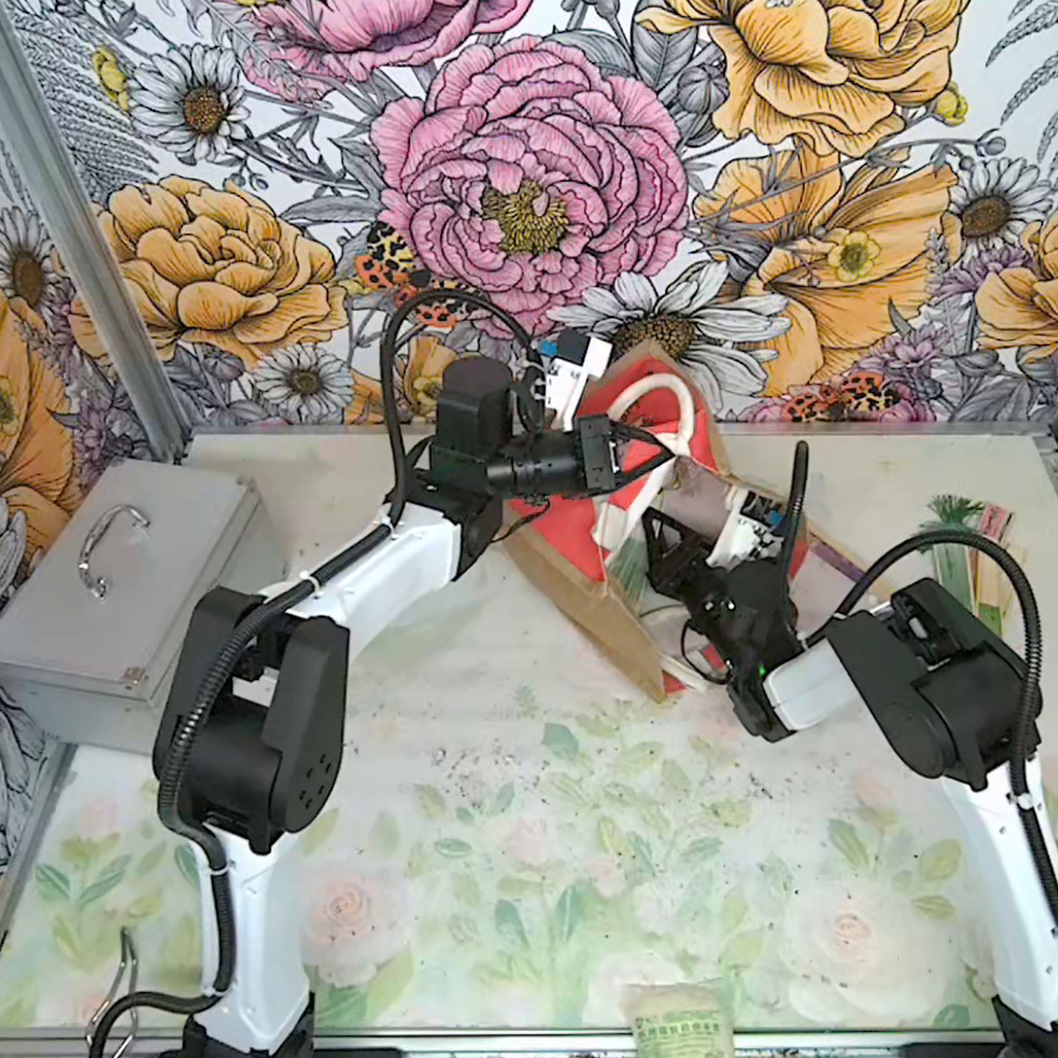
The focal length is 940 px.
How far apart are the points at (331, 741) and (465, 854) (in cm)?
36.5
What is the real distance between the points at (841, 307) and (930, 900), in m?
0.658
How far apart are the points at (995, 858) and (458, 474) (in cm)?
48.2
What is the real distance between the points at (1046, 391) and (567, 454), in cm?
76.6
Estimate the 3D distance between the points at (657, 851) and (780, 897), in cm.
11.8
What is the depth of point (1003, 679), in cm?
63.4
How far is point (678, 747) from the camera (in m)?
0.954
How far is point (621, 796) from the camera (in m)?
0.919
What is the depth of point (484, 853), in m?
0.884
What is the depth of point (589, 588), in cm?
85.5
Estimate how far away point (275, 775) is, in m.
0.534
